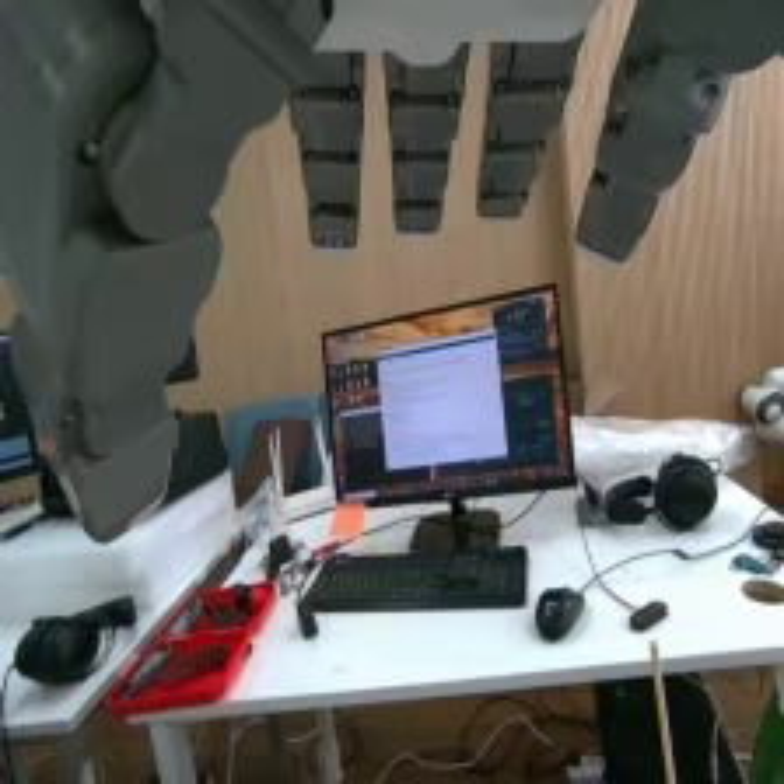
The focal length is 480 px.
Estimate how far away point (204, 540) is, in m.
1.198
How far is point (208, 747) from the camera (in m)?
1.707
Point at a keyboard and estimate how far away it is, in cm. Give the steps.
Pixel: (495, 579)
Edge pixels: (316, 583), (526, 577)
Size in the image = sqrt((526 - 316)^2 + (583 - 577)^2) = 210 px
True size: about 41.4 cm
Depth = focal length * true size / size in the image = 480 * 41.4 / 210 = 94.6 cm
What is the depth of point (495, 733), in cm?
160.3
